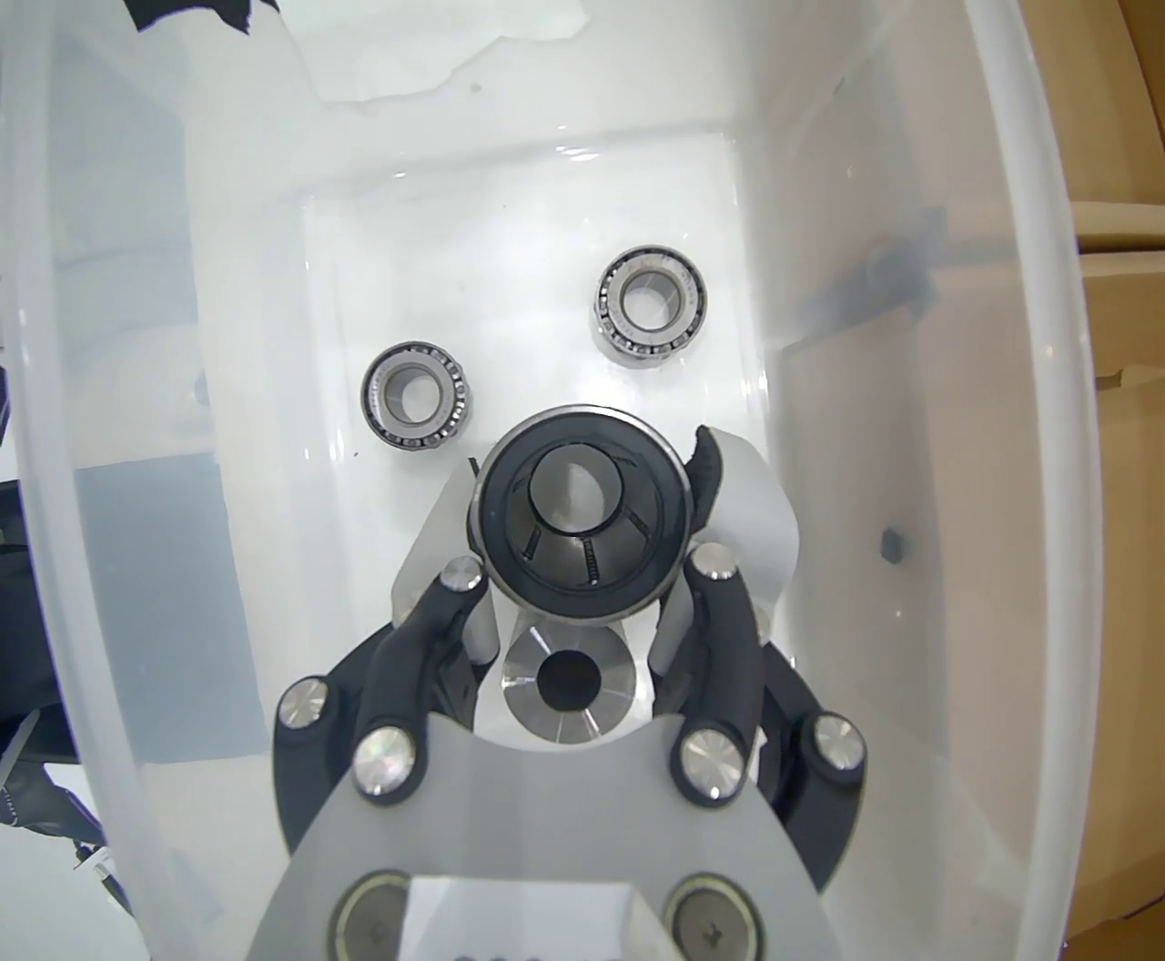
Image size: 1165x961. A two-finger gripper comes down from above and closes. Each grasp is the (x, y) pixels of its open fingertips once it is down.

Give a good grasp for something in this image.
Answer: [[403, 474], [444, 319]]

